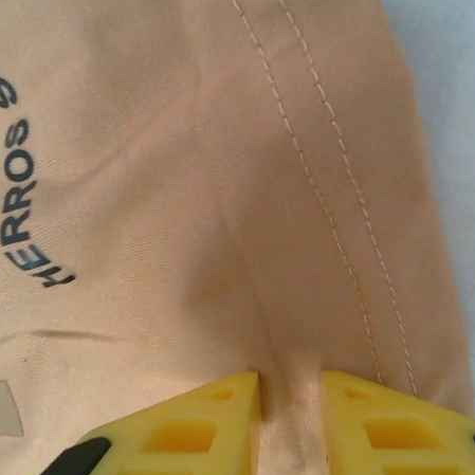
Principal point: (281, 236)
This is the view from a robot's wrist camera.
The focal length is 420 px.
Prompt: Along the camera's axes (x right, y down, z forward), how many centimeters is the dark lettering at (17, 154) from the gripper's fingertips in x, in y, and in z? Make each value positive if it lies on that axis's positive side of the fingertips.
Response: [-5.4, -5.1, -1.1]

